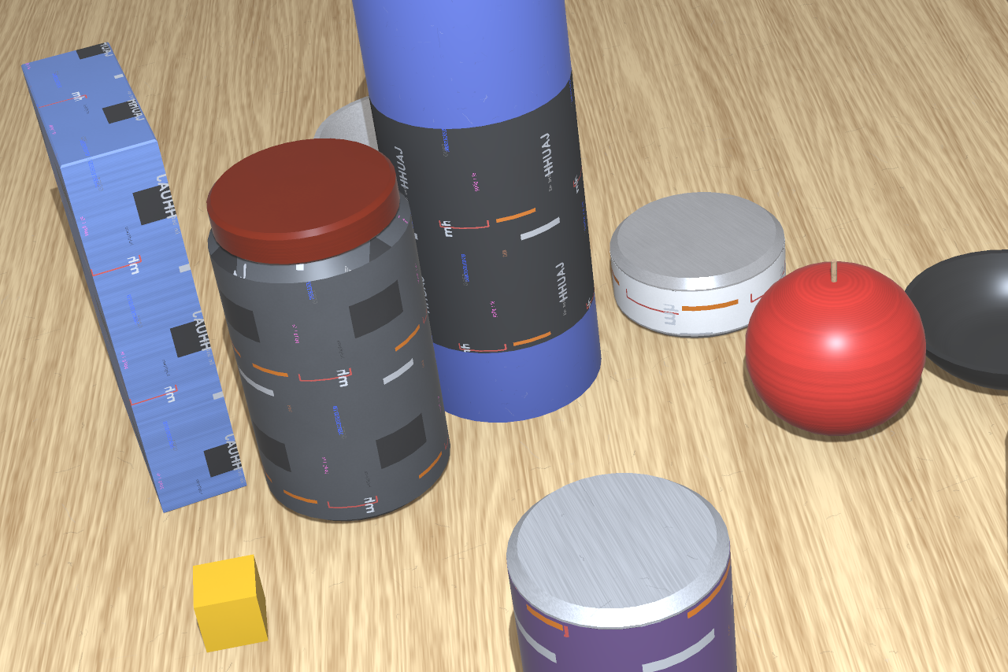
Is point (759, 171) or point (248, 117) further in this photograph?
point (248, 117)

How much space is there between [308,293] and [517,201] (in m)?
0.107

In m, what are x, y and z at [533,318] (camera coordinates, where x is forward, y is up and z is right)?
(0.793, 0.008, 0.013)

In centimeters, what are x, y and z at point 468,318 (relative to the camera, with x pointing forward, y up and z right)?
(79.1, 0.8, -1.6)

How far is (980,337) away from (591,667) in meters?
0.336

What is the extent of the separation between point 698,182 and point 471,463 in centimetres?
25.4

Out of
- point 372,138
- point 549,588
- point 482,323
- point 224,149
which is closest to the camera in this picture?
point 549,588

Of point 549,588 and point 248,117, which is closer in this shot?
point 549,588

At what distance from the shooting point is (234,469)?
2.622ft

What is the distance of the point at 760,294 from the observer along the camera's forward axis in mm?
851

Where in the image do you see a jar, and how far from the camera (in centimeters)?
(329, 326), 71.3 centimeters

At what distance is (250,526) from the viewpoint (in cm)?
78.5

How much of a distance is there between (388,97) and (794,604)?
0.867 ft

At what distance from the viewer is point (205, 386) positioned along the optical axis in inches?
30.36

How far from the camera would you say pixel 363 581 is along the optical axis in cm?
74.8

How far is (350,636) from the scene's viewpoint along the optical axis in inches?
28.42

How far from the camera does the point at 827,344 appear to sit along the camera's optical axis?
2.441 feet

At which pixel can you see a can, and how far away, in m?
(696,263), 0.849 m

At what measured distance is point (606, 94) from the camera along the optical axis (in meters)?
1.069
